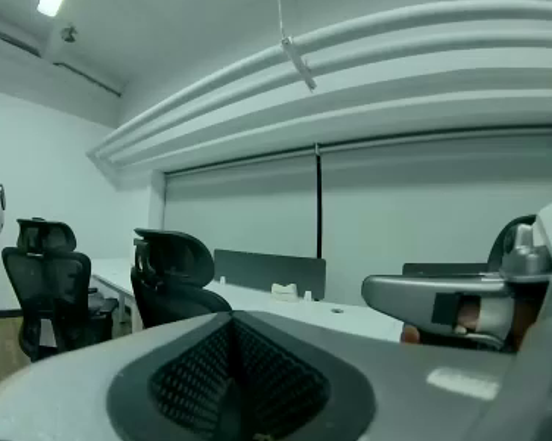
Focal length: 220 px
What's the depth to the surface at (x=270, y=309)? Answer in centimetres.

Estimated at 108.6 cm.

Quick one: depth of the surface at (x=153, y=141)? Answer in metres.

Its depth is about 1.911 m.

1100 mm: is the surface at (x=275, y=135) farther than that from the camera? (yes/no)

Yes

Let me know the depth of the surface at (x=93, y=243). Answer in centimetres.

It's roughly 203.2 cm from the lens.

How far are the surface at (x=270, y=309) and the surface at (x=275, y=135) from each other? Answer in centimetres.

112.9 cm or so.

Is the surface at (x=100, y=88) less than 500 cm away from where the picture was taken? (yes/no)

Yes

